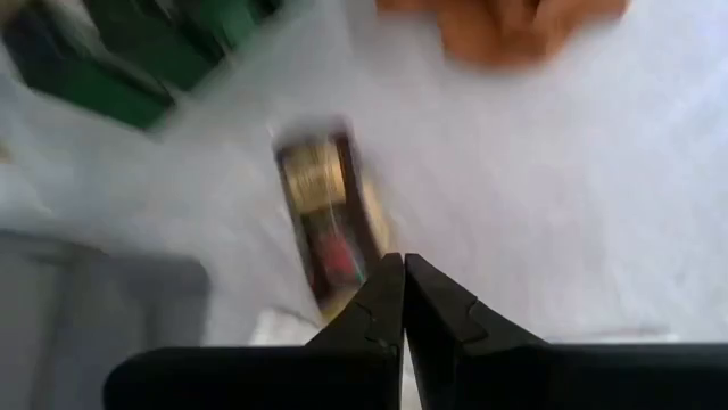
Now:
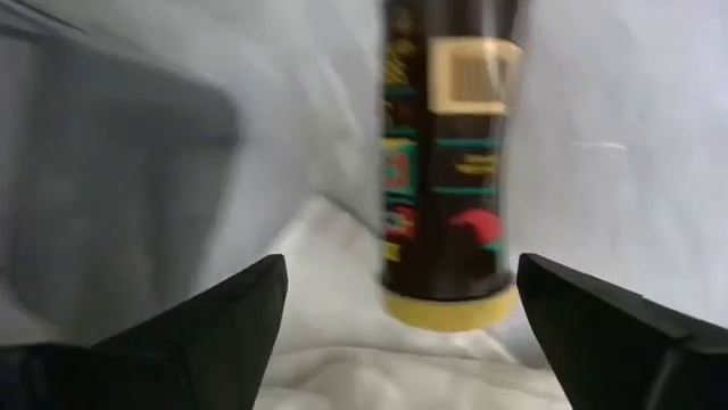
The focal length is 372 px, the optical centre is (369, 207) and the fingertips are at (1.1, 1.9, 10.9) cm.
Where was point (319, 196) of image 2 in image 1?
[269, 308]
